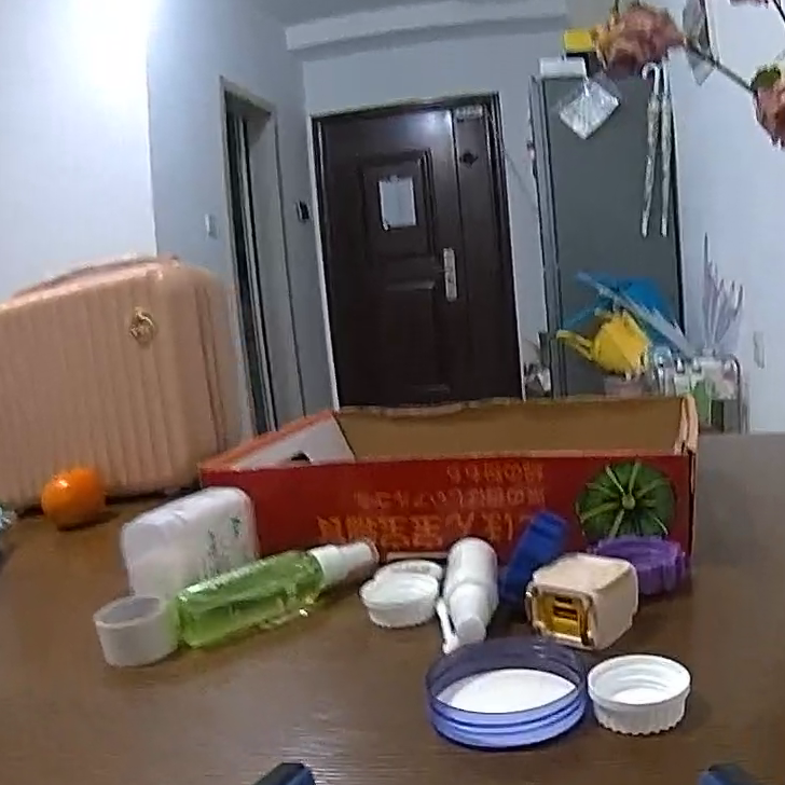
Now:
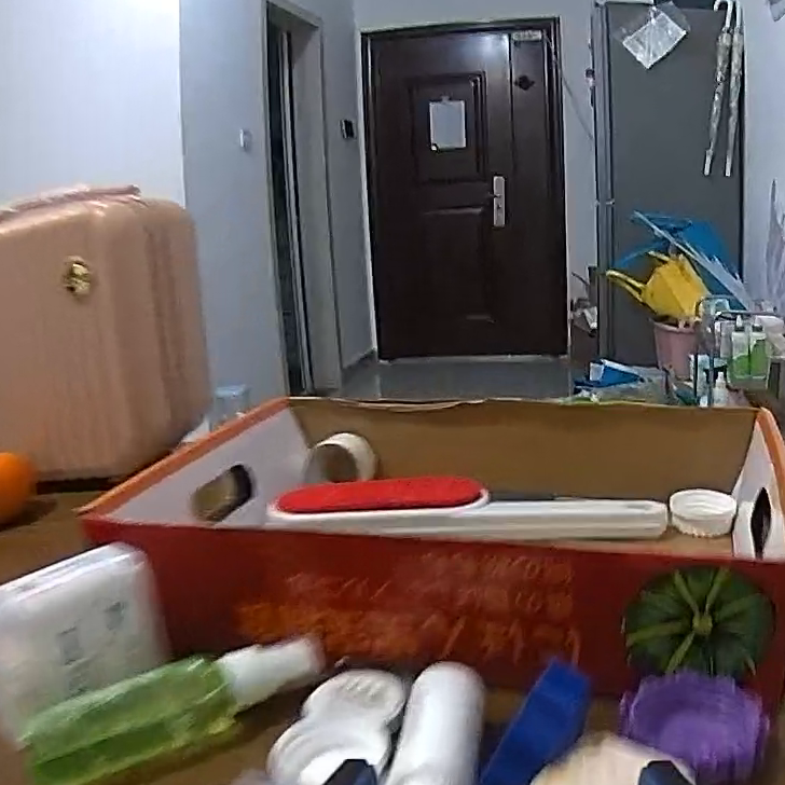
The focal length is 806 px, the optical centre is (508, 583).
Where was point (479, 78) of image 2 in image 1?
[425, 155]
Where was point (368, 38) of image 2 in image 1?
[318, 122]
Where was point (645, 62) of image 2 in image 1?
[581, 132]
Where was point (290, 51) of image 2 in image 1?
[246, 137]
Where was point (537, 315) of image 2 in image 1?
[491, 382]
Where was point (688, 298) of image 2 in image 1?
[633, 350]
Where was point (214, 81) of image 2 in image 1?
[180, 169]
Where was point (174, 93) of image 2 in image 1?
[145, 181]
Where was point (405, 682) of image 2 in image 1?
[440, 558]
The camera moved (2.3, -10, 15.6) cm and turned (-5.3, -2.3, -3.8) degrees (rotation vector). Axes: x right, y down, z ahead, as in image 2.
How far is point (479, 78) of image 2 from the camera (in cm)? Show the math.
Same point in image 1: (425, 155)
Lens distortion: too large to triangulate
Estimated depth: about 404.8 cm
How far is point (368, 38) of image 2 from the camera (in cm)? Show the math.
Same point in image 1: (318, 122)
Lens distortion: too large to triangulate
Estimated depth: about 396.2 cm
